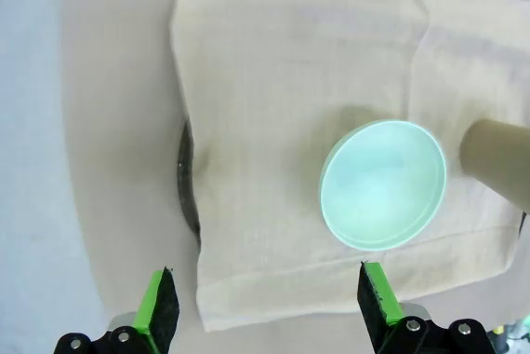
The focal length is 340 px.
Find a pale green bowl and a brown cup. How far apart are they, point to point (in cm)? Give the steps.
Pale green bowl: pixel (383, 183), depth ≈ 29.1 cm
Brown cup: pixel (529, 183), depth ≈ 22.9 cm
Difference across the image ≈ 11.3 cm
Depth difference = 29.1 - 22.9 = 6.2 cm
Distance = √(difference across the image² + depth difference²) = √(11.3² + 6.2²) = 12.9 cm
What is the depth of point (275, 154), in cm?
29.6
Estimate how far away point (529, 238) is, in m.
0.426
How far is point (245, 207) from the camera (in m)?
0.308
